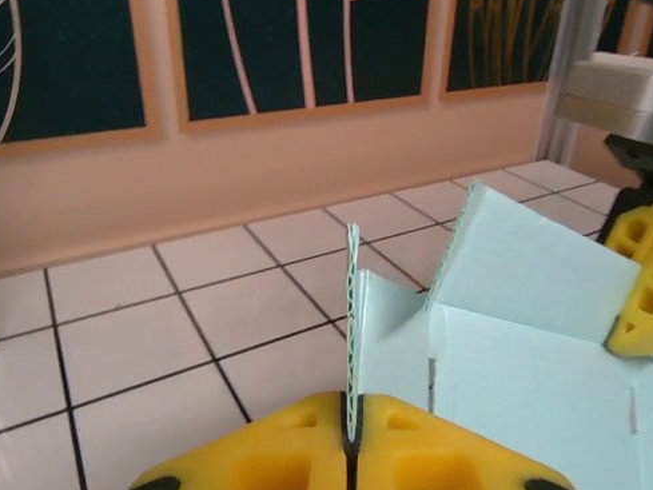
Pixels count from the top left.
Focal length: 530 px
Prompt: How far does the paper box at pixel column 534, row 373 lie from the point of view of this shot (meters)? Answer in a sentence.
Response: The paper box at pixel column 534, row 373 is at a depth of 0.189 m.

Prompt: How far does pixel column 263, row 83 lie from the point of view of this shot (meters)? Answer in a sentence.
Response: Pixel column 263, row 83 is at a depth of 0.576 m.

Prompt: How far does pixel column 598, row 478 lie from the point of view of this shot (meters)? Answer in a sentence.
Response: Pixel column 598, row 478 is at a depth of 0.203 m.

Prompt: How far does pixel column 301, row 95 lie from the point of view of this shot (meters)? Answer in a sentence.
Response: Pixel column 301, row 95 is at a depth of 0.604 m.

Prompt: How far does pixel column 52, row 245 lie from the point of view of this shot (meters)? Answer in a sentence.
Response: Pixel column 52, row 245 is at a depth of 0.541 m.

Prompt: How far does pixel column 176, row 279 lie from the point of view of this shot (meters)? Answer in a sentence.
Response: Pixel column 176, row 279 is at a depth of 0.492 m.

